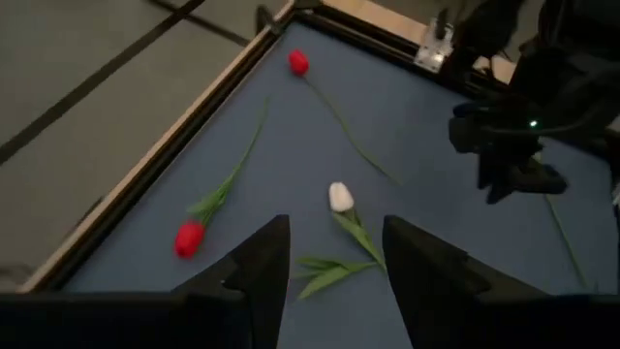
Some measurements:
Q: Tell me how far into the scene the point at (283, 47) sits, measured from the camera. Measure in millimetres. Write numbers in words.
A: Six hundred fifty-one millimetres.
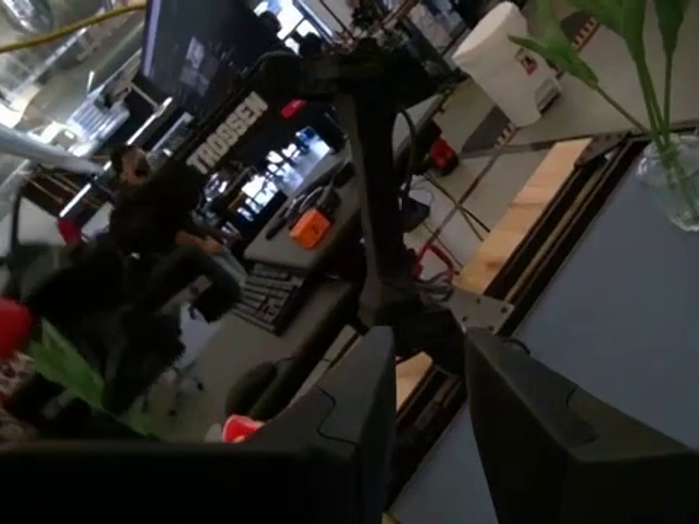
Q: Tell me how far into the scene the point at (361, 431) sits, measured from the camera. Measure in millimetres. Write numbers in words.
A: Sixty-one millimetres.
